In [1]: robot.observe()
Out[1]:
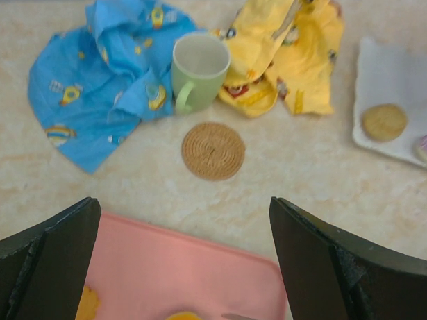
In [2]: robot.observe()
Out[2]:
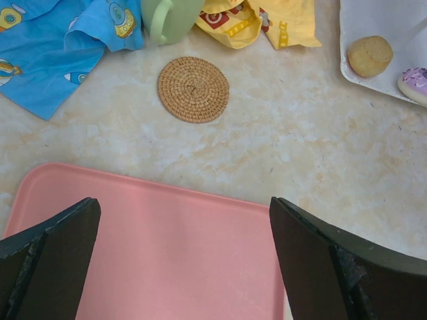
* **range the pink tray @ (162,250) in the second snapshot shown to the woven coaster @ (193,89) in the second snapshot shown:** 8.3 in
